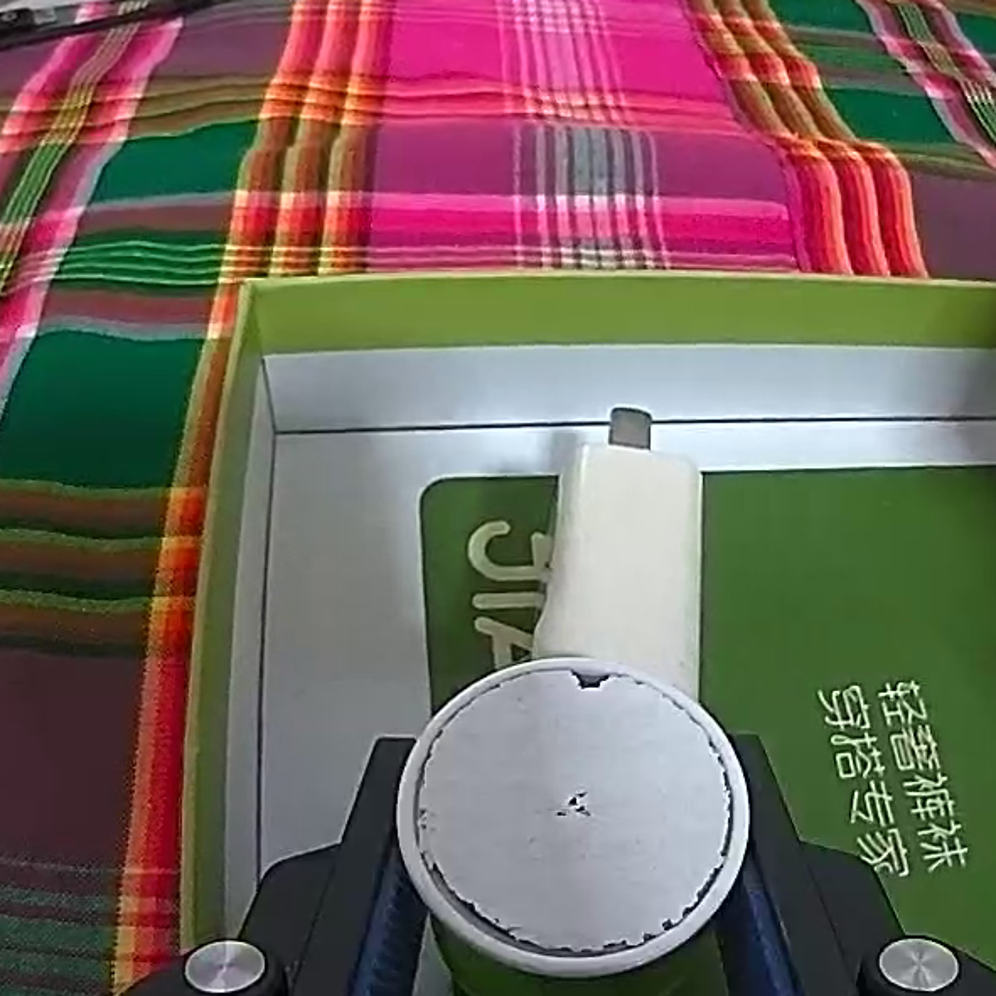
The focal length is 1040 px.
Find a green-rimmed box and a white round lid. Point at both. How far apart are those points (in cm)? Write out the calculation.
Green-rimmed box: at (959, 666), depth ≈ 16.0 cm
White round lid: at (575, 803), depth ≈ 9.6 cm
Difference across the image ≈ 6.4 cm
Depth difference = 16.0 − 9.6 = 6.4 cm
Straight-line distance = √(difference across the image² + depth difference²) = √(6.4² + 6.4²) = 9.1 cm
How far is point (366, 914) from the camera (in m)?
0.086
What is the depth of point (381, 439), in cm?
17.6
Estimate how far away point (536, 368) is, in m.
0.170
